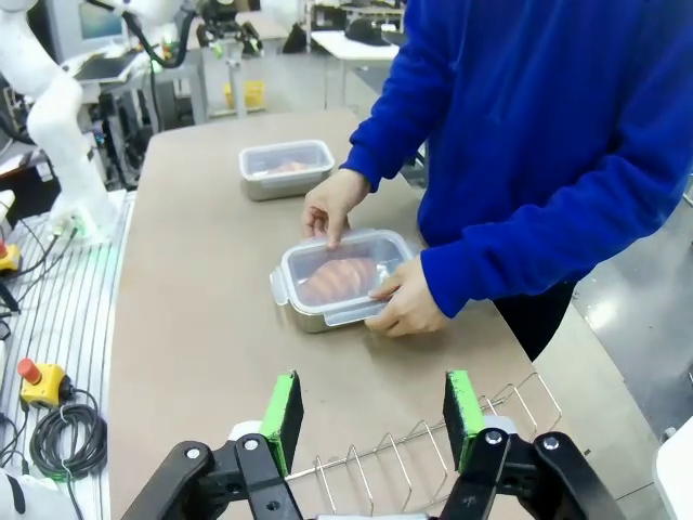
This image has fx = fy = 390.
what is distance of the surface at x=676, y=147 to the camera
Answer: About 1.0 ft from the camera.
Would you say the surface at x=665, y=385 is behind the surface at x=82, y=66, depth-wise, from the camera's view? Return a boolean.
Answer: False
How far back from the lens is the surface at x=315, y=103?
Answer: It's about 10.6 ft away.
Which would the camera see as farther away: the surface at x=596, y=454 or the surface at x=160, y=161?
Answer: The farther one is the surface at x=596, y=454.
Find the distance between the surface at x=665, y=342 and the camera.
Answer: About 5.2 ft.
